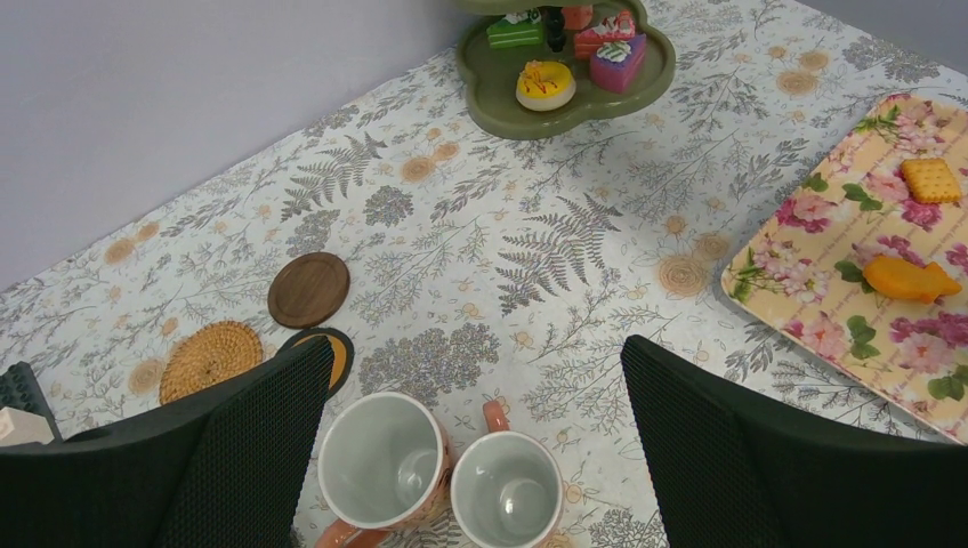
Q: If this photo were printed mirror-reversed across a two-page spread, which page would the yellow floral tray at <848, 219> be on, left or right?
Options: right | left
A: left
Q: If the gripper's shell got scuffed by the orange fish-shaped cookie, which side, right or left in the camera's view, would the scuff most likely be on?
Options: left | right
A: right
